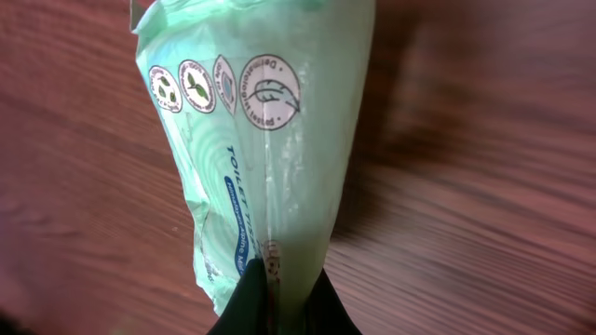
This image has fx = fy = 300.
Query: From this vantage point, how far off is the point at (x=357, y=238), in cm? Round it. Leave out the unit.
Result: 13
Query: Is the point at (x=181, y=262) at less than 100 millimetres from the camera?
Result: no
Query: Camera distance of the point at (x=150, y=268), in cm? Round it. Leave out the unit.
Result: 20
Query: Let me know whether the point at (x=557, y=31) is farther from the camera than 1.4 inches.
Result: yes
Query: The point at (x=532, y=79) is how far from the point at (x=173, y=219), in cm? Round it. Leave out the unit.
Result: 17
